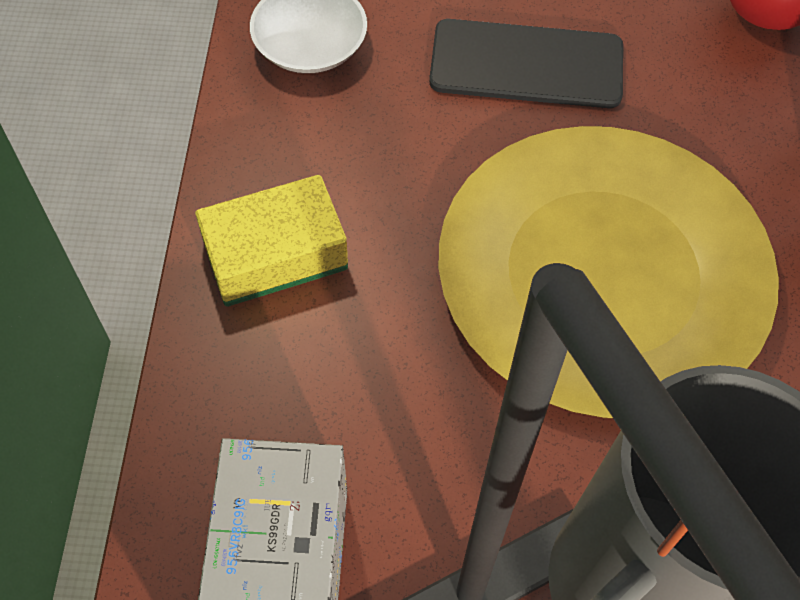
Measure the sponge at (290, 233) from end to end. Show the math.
Real size ≈ 8.8 cm
Edges: (209, 259), (338, 219)
Size in pixels = √((338 - 209)² + (259 - 219)²) = 135 px
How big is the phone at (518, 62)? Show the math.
Real size ≈ 14.5 cm
Edges: (432, 54), (622, 72)
Size in pixels = √((622 - 432)² + (72 - 54)²) = 191 px
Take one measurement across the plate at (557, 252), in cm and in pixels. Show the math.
Real size ≈ 22.7 cm
Edges: (439, 252), (773, 254)
Size in pixels = √((773 - 439)² + (254 - 252)²) = 334 px
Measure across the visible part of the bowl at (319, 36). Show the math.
Real size ≈ 8.5 cm
Edges: (251, 36), (364, 36)
Size in pixels = 364 - 251 = 113 px
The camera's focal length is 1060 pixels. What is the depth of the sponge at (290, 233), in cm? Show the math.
Distance from the camera = focal length · real size / size in pixels = 1060 · 8.8 / 135 = 69.1 cm
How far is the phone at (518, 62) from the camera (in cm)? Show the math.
Distance from the camera = focal length · real size / size in pixels = 1060 · 14.5 / 191 = 80.5 cm
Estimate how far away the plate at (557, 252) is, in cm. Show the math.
Distance from the camera = focal length · real size / size in pixels = 1060 · 22.7 / 334 = 72.0 cm
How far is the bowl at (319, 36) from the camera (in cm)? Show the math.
Distance from the camera = focal length · real size / size in pixels = 1060 · 8.5 / 113 = 79.7 cm
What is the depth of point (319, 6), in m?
0.833
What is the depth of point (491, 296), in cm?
70.9
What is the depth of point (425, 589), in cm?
61.3
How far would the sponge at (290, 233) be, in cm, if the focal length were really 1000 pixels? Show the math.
Distance from the camera = focal length · real size / size in pixels = 1000 · 8.8 / 135 = 65.2 cm
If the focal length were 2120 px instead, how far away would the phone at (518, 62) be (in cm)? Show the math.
Distance from the camera = focal length · real size / size in pixels = 2120 · 14.5 / 191 = 160.9 cm
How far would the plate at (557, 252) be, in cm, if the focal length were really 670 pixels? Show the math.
Distance from the camera = focal length · real size / size in pixels = 670 · 22.7 / 334 = 45.5 cm
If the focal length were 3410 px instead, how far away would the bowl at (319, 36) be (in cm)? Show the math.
Distance from the camera = focal length · real size / size in pixels = 3410 · 8.5 / 113 = 256.5 cm
